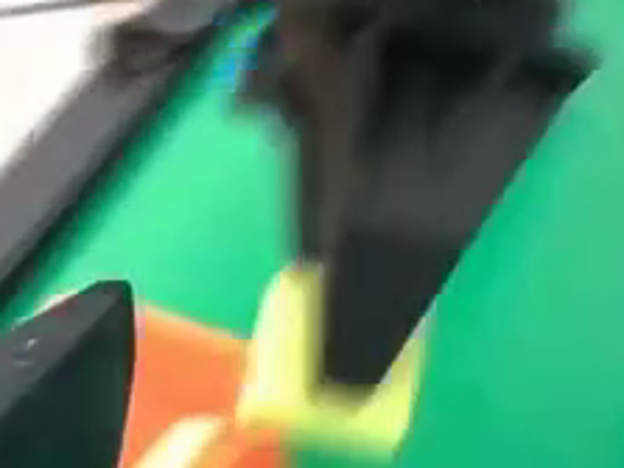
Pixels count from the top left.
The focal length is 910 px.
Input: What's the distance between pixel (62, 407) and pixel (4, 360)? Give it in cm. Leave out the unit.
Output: 0.7
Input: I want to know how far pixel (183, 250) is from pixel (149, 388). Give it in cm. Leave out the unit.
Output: 11.3
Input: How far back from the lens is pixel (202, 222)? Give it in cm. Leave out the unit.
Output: 48.0
